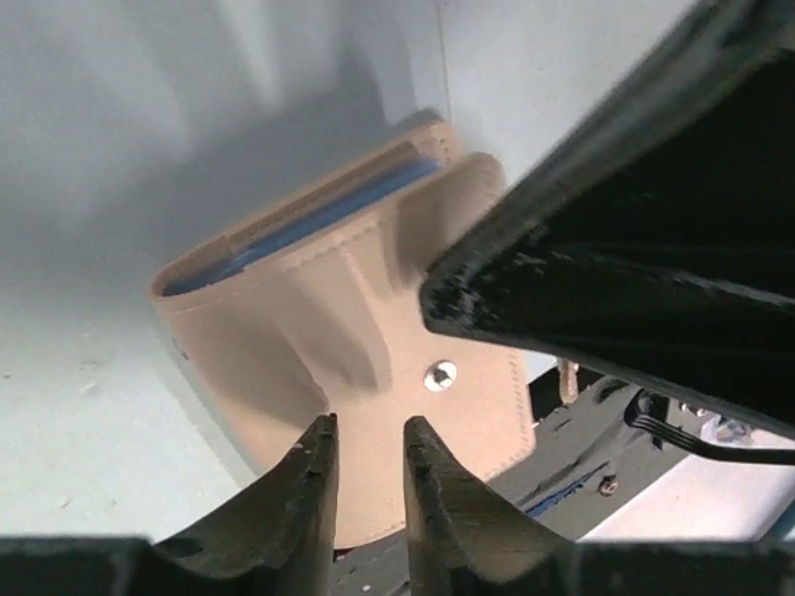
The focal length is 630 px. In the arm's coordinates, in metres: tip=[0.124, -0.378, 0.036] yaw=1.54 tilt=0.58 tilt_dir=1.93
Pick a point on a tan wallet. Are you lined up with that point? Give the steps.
Tan wallet: at (305, 342)
Going straight down, the gripper lands at: (356, 413)
Gap right in the image ≈ -0.012 m
Gap up in the image ≈ 0.026 m
Image right, in the arm's axes = (cos(yaw), sin(yaw)) = (cos(1.54), sin(1.54)) = (0.031, 1.000)
Image up, in the arm's axes = (-sin(yaw), cos(yaw)) = (-1.000, 0.031)
Move = gap right * image right + gap up * image up = -0.012 * (0.031, 1.000) + 0.026 * (-1.000, 0.031) = (-0.026, -0.011) m
Goal = tip + move = (0.124, -0.378) + (-0.026, -0.011) = (0.098, -0.389) m
Length of the move = sqrt((-0.026)^2 + (-0.011)^2) = 0.028 m
Lined up (within 0.02 m)? 0.028 >= 0.02, so no
